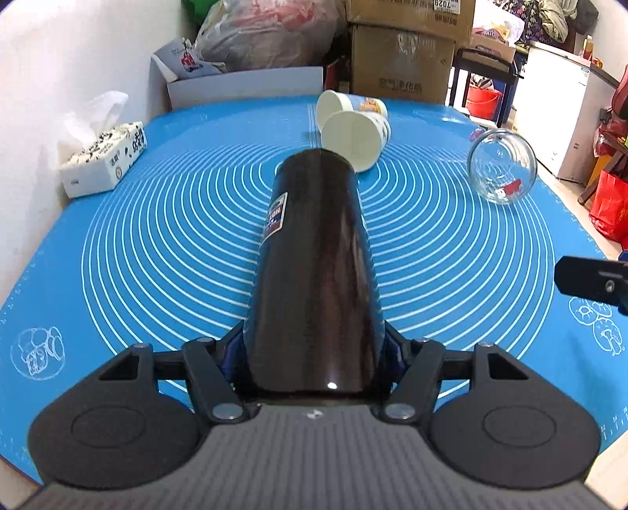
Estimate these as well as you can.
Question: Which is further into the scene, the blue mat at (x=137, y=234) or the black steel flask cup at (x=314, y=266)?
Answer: The blue mat

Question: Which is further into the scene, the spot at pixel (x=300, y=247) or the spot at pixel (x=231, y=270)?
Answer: The spot at pixel (x=231, y=270)

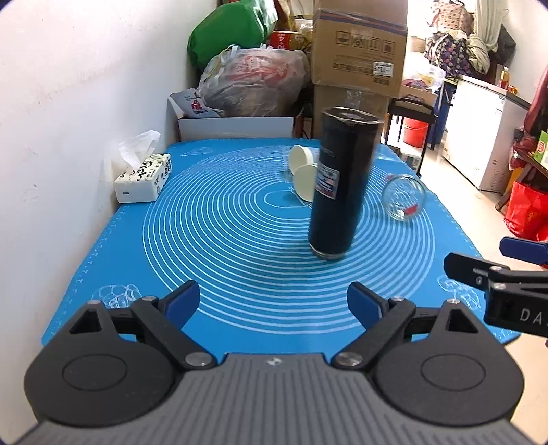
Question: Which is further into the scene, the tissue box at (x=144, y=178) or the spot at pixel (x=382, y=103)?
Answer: The spot at pixel (x=382, y=103)

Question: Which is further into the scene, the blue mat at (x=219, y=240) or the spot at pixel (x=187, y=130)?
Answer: The spot at pixel (x=187, y=130)

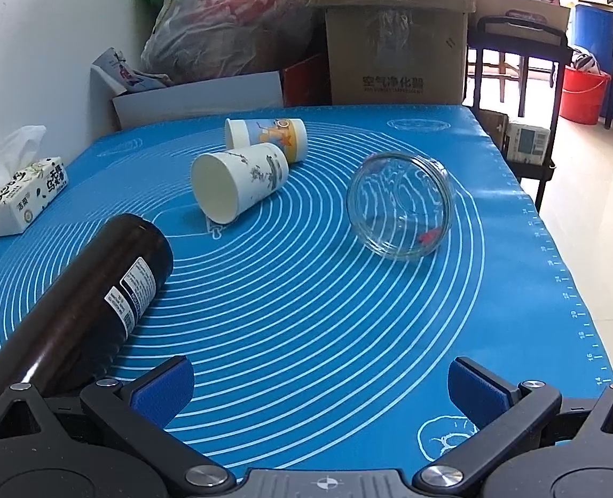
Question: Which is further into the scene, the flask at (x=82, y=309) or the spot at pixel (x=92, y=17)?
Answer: The spot at pixel (x=92, y=17)

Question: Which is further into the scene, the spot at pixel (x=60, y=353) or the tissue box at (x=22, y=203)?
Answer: The tissue box at (x=22, y=203)

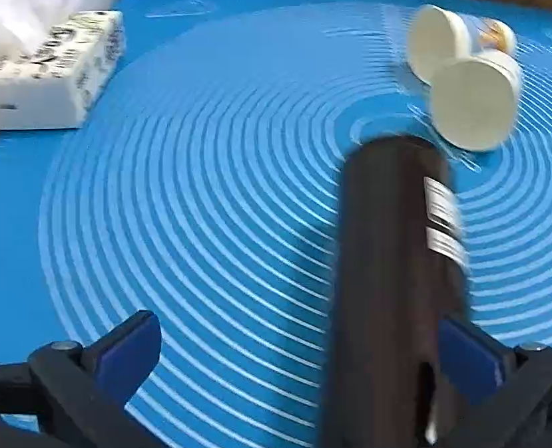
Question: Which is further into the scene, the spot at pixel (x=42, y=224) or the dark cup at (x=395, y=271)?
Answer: The spot at pixel (x=42, y=224)

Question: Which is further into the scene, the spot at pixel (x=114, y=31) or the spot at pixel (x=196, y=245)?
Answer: The spot at pixel (x=114, y=31)

